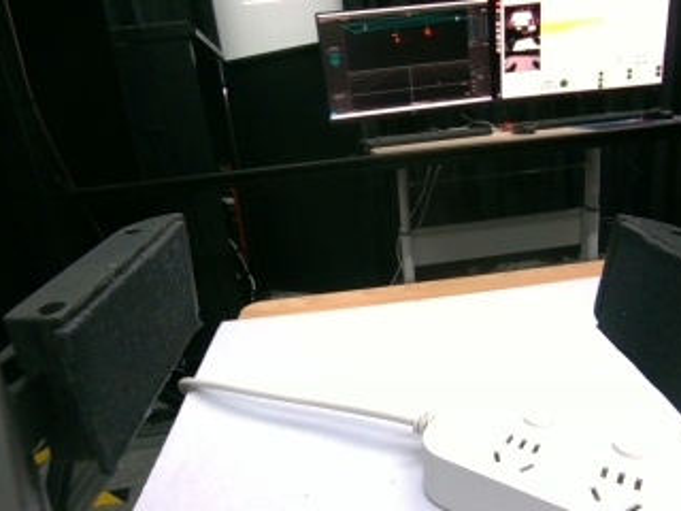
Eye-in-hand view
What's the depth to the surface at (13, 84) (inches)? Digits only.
41.7

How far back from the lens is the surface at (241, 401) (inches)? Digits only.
13.5

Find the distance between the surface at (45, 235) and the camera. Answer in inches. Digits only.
44.6

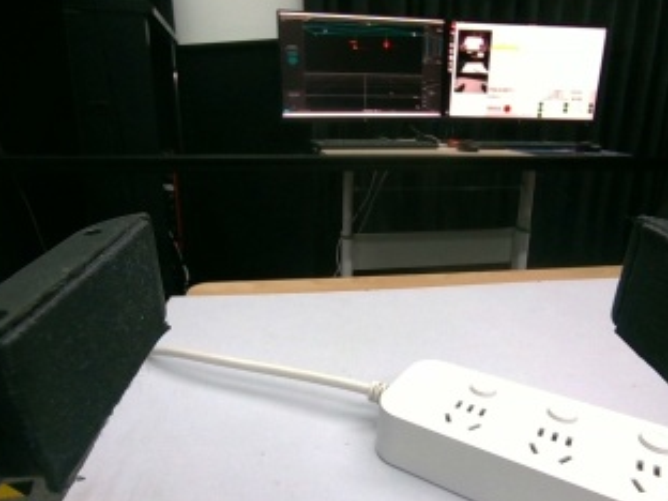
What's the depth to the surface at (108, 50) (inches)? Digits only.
50.9

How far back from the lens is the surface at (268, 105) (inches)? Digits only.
70.9

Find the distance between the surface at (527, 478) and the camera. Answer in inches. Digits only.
8.0

